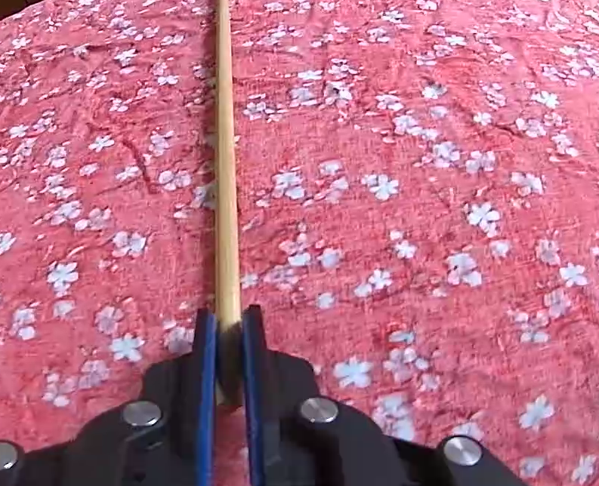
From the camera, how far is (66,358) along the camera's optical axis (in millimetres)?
128

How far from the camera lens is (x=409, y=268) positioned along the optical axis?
14.0 cm

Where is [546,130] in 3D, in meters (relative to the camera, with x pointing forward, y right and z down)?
(0.169, 0.104, -0.044)

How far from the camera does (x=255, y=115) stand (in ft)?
0.60

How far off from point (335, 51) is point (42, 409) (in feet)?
0.62

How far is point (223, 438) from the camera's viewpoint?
115 millimetres

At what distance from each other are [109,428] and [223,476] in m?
0.05

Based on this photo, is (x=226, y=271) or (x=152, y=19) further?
(x=152, y=19)

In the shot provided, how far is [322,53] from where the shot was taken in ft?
0.67

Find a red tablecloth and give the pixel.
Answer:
(495, 140)

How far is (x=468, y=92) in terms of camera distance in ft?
0.60

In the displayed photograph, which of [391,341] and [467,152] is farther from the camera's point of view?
[467,152]

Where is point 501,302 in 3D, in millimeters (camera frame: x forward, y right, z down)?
(132, 62, 19)

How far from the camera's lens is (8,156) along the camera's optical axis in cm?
18.0

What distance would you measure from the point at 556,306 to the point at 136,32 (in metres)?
0.24

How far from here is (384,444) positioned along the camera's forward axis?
74 millimetres

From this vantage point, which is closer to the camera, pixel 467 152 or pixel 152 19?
pixel 467 152
